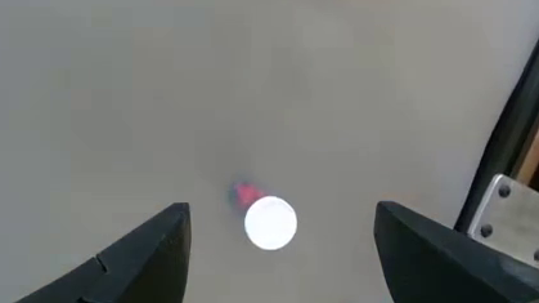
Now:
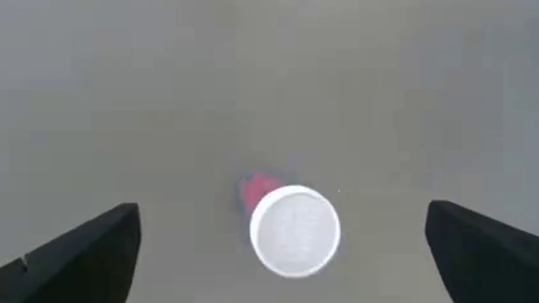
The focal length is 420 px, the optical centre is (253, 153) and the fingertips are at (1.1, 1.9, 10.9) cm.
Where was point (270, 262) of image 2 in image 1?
[254, 240]
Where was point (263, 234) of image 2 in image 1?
[251, 223]
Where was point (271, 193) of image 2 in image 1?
[260, 199]
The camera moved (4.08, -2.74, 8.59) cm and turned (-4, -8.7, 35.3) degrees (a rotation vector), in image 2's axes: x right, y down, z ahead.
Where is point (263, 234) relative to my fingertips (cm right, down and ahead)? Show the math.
Same point in image 1: (251, 223)
Lens distortion: small
Without the rotation = (251, 223) rotated by (4, 8.7, -35.3) degrees = (344, 165)
Parallax in x = 344 - 263 = 81 px
Pixels from centre = 344 - 253 = 91 px
Depth = (focal length × move right - pixels from centre × move ahead) / parallax = (420 × 4.08 - 91 × 8.59) / 81 = (1713.6 - 781.69) / 81 = 931.91 / 81 = 11.5 cm
Right of the camera = (x - centre x) × depth / focal length = (263 - 253) × 11.5 / 420 = 0.3 cm
Down from the camera = (y - centre y) × depth / focal length = (234 - 153) × 11.5 / 420 = 2.2 cm
From the fingertips = (right, down, depth) - fingertips = (0.3, 2.2, 11.5) - (1.1, 1.9, 10.9) = (-0.8, 0.3, 0.6) cm
Between the fingers? yes
